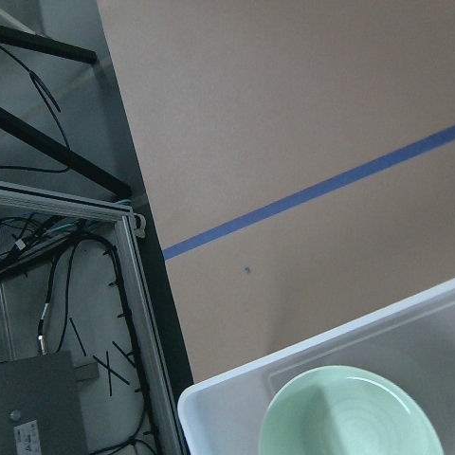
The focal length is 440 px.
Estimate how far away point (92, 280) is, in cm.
135.7
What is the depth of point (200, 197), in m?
0.398
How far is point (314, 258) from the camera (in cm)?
34.9
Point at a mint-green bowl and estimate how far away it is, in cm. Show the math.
Pixel: (334, 409)
Edges: (267, 410), (421, 410)
Apparent size = 421 - 267 = 154 px
Physical size ≈ 11.3 cm
Depth = focal length · physical size / apparent size = 440 · 11.3 / 154 = 32.3 cm
